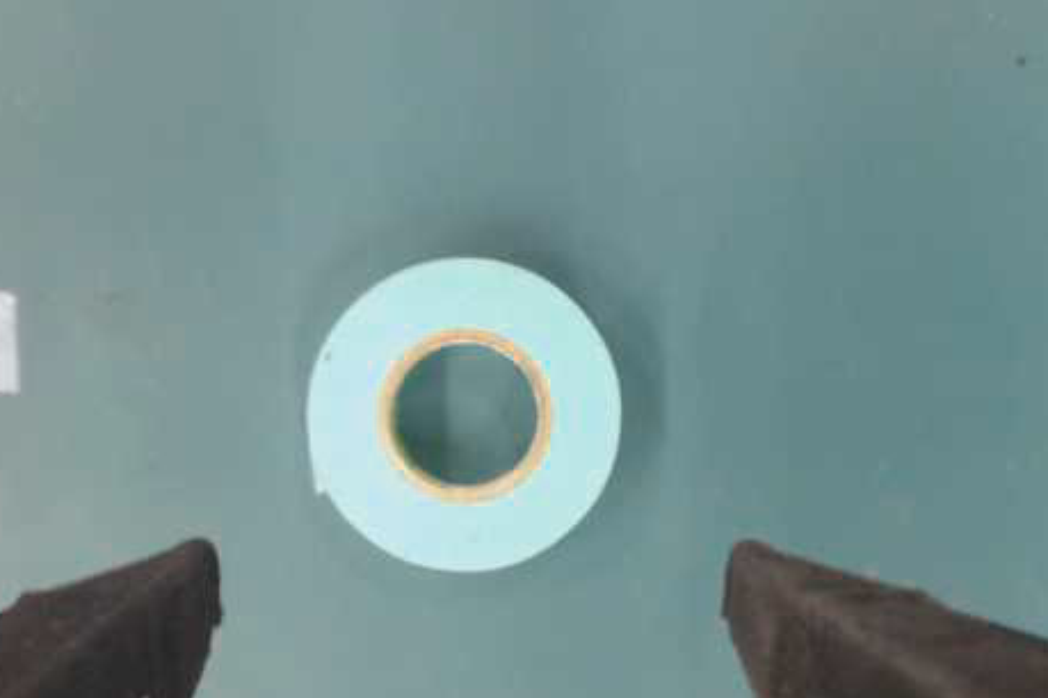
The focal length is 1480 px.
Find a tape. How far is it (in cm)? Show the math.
Position in the image: (444, 302)
Edges: (463, 258), (463, 571)
Apparent size = 571 - 258 = 313 px
True size ≈ 5.3 cm
Depth = focal length * true size / apparent size = 1480 * 5.3 / 313 = 25.1 cm
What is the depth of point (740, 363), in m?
0.258
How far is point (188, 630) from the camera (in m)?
0.160
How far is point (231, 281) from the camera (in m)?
0.264
